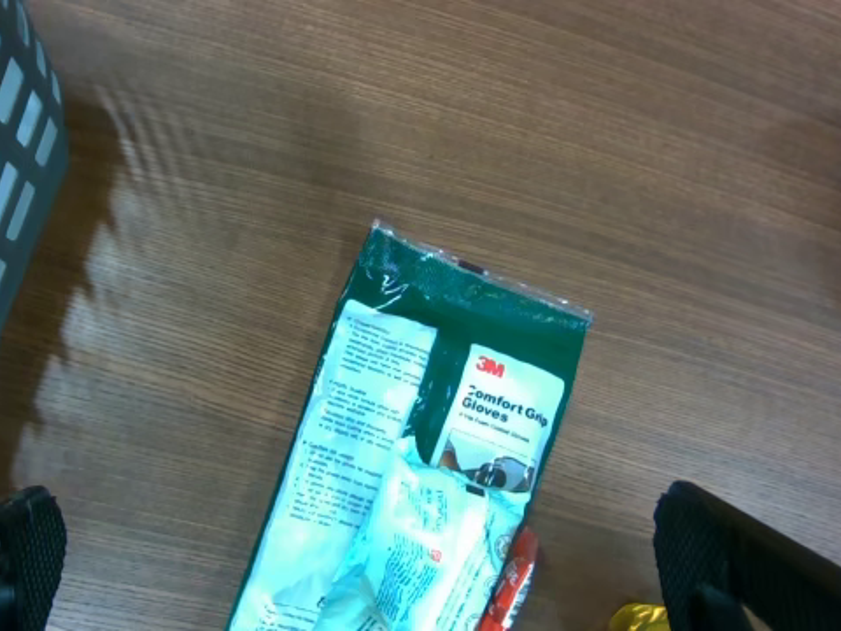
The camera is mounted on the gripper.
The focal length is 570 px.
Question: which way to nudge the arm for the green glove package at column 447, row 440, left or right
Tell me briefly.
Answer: Hmm, right.

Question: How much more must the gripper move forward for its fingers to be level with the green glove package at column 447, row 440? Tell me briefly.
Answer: It's 167 millimeters.

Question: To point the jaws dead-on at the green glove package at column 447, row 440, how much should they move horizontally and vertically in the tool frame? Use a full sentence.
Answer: The gripper should go 45 millimeters to the right and 117 millimeters down.

